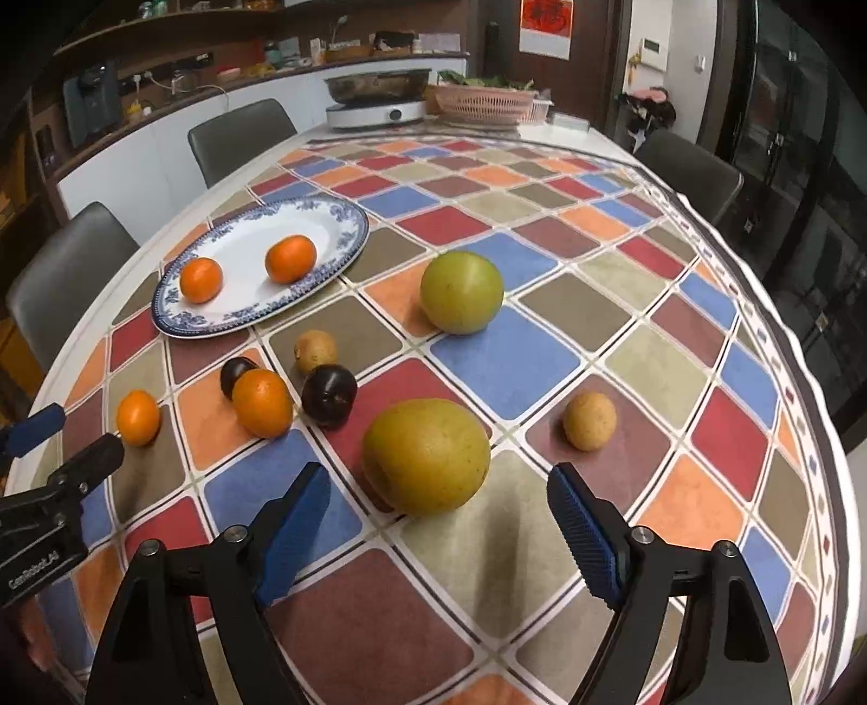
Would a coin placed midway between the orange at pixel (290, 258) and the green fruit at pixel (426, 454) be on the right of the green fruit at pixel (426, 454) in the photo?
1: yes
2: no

2

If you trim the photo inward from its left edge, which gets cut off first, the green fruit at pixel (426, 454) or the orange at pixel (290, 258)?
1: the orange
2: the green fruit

1

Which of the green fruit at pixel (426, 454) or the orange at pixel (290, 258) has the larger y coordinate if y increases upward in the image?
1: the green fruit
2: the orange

2

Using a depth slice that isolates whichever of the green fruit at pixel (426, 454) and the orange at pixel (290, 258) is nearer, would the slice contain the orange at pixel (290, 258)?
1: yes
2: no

2

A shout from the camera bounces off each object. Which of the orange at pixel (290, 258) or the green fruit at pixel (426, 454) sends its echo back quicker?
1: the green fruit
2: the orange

1

